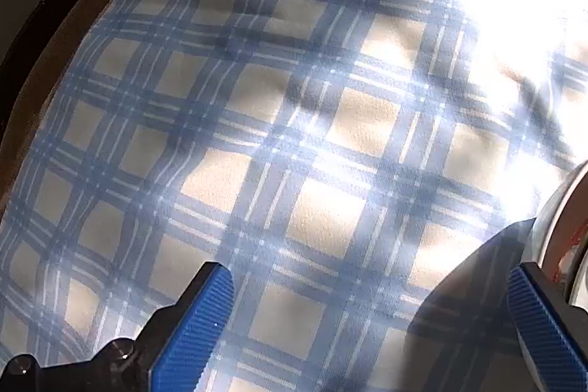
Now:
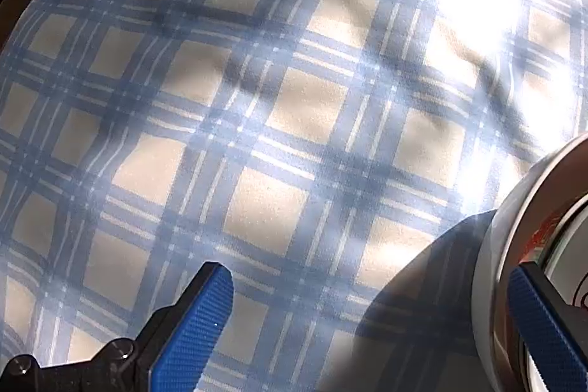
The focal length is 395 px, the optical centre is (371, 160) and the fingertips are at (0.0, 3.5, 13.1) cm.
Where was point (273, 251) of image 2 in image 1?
[333, 254]
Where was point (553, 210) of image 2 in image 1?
out of view
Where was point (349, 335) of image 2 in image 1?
[401, 333]
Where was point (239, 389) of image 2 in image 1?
[294, 384]
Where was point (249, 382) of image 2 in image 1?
[304, 377]
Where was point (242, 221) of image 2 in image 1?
[303, 227]
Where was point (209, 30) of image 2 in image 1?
[270, 54]
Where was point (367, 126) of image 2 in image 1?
[418, 139]
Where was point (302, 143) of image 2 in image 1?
[359, 156]
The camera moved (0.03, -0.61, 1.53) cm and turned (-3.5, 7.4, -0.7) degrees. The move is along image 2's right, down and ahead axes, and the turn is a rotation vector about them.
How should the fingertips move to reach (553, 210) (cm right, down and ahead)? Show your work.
Same point in image 1: out of view, so can't triangulate
Depth ≈ 14.1 cm
Right of the camera ≈ 7.1 cm
Down from the camera ≈ 1.9 cm
From the fingertips = (right, down, depth) − fingertips = (7.1, 1.9, 14.1) − (0.0, 3.5, 13.1) = (7.1, -1.6, 1.0) cm
Is that point where the fingertips would close? no
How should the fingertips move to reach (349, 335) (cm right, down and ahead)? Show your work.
Same point in image 1: (401, 333)
Lens distortion: large, but it mostly cancels out here
With the camera's turn undone = (401, 333) rotated by (3.5, -7.4, 0.7) degrees = (348, 305)
Shift in y = 305 − 335 = -30 px
Pixels from centre = 305 − 160 = 145 px
Depth = (focal length × move down − pixels from centre × move ahead) ÷ shift = (395 × (-0.61) − 145 × 1.53) ÷ (-30) = (-240.95 − 221.85) ÷ (-30) = -462.8 ÷ (-30) = 15.4 cm
Right of the camera ≈ -0.9 cm
Down from the camera ≈ 7.3 cm
From the fingertips = (right, down, depth) − fingertips = (-0.9, 7.3, 15.4) − (0.0, 3.5, 13.1) = (-0.9, 3.8, 2.3) cm
Is that point where the fingertips would close? no
